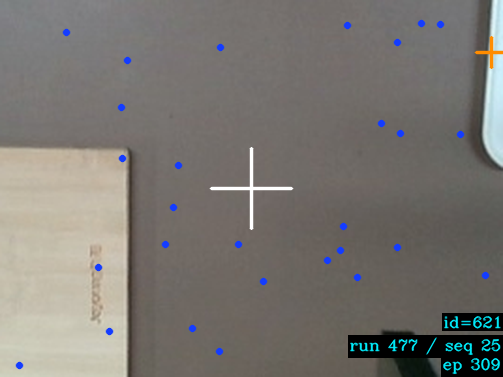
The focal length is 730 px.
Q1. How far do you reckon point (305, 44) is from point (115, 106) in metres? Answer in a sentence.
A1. It's about 0.173 metres.

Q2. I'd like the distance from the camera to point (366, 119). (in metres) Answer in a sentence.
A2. The camera is 0.636 metres from point (366, 119).

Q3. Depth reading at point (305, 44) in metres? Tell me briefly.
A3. Estimated at 0.621 metres.

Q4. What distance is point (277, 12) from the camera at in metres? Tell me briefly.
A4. Close to 0.615 metres.

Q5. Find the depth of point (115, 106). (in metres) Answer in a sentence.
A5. I'd say 0.625 metres.

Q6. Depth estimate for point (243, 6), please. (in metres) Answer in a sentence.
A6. It's 0.613 metres away.

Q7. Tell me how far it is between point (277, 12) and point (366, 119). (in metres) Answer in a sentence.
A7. My estimate is 0.121 metres.

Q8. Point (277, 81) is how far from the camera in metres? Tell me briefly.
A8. 0.627 metres from the camera.

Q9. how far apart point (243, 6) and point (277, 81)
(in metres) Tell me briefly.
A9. approx 0.071 metres

